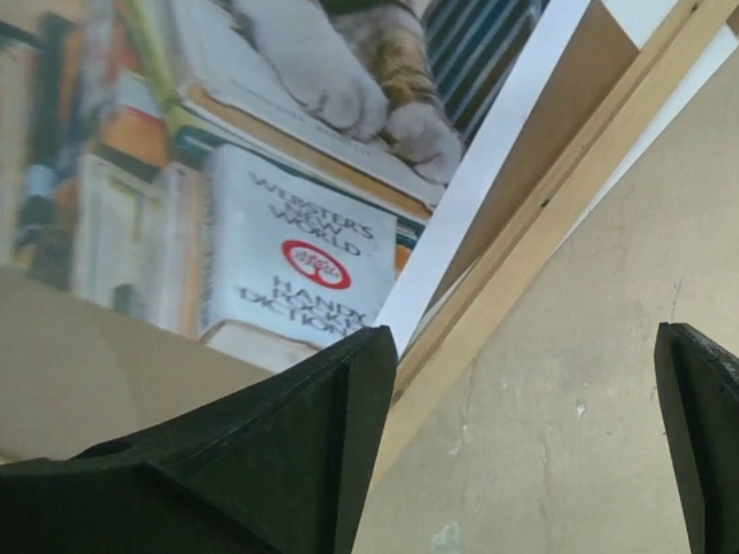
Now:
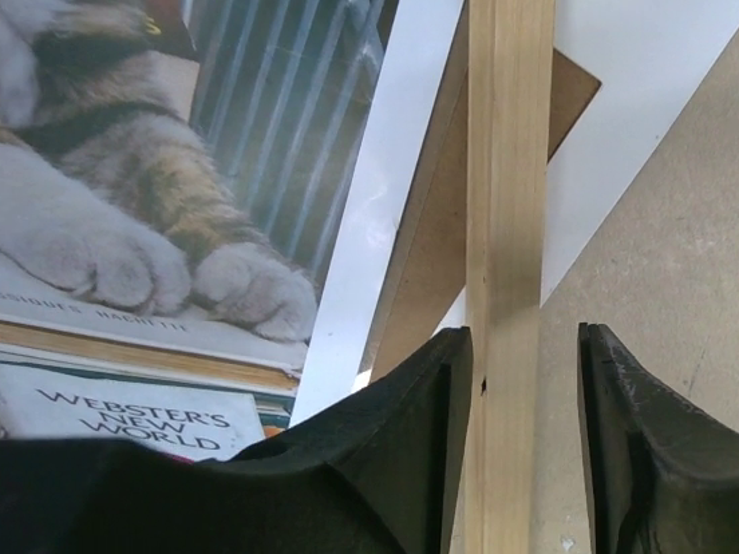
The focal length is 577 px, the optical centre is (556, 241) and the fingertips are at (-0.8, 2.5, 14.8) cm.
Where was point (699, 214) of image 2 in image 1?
[695, 167]
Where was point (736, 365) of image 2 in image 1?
[707, 282]
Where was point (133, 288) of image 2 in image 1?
[346, 115]
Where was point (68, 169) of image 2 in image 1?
[338, 26]
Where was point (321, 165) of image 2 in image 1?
[488, 70]
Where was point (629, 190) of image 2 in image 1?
[658, 140]
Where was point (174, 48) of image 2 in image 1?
out of view
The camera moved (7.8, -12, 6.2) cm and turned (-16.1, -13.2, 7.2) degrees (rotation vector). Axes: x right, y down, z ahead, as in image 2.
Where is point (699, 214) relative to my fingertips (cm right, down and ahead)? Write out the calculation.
Match in image 1: (695, 167)
Lens distortion: small
Corrected for the turn = (695, 167) rotated by (16.1, 13.2, -7.2) degrees = (844, -55)
Shift in y = -55 − 214 = -269 px
Pixels from centre = -55 − 241 = -296 px
Depth = (focal length × move down − pixels from centre × move ahead) ÷ shift = (577 × (-12) − (-296) × 6.2) ÷ (-269) = (-6924 − (-1835.2)) ÷ (-269) = -5088.8 ÷ (-269) = 18.9 cm
Right of the camera = (x − centre x) × depth ÷ focal length = (699 − 556) × 18.9 ÷ 577 = 4.7 cm
Down from the camera = (y − centre y) × depth ÷ focal length = (214 − 241) × 18.9 ÷ 577 = -0.9 cm
Offset = (right, down, depth) − fingertips = (4.7, -0.9, 18.9) − (-0.8, 2.5, 14.8) = (5.5, -3.4, 4.1) cm
Between the fingers? no
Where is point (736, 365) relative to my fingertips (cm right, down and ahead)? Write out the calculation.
Match in image 1: (707, 282)
Lens distortion: small
Corrected for the turn = (707, 282) rotated by (16.1, 13.2, -7.2) degrees = (861, 83)
Shift in y = 83 − 365 = -282 px
Pixels from centre = 83 − 241 = -158 px
Depth = (focal length × move down − pixels from centre × move ahead) ÷ shift = (577 × (-12) − (-158) × 6.2) ÷ (-282) = (-6924 − (-979.6)) ÷ (-282) = -5944.4 ÷ (-282) = 21.1 cm
Right of the camera = (x − centre x) × depth ÷ focal length = (736 − 556) × 21.1 ÷ 577 = 6.6 cm
Down from the camera = (y − centre y) × depth ÷ focal length = (365 − 241) × 21.1 ÷ 577 = 4.5 cm
Offset = (right, down, depth) − fingertips = (6.6, 4.5, 21.1) − (-0.8, 2.5, 14.8) = (7.4, 2.0, 6.3) cm
Between the fingers? no
